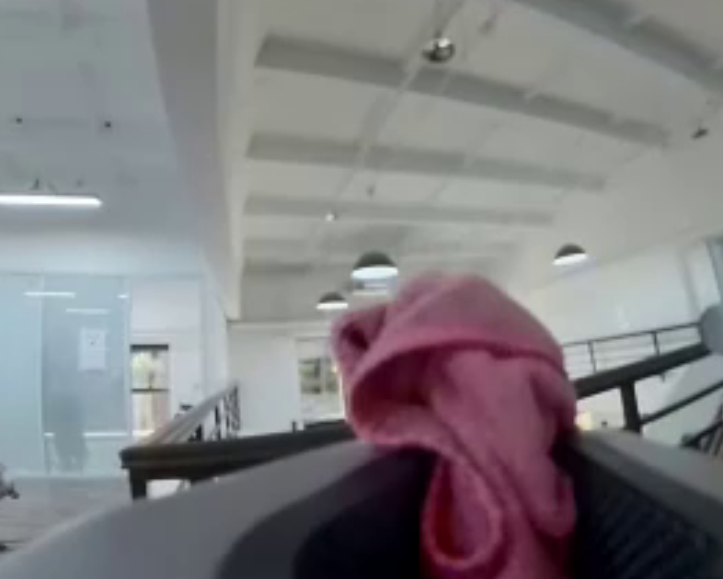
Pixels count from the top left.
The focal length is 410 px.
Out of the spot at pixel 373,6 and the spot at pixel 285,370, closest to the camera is the spot at pixel 373,6.
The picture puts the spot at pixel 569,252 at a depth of 5.33 meters.
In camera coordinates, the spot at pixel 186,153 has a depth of 1.87 meters.
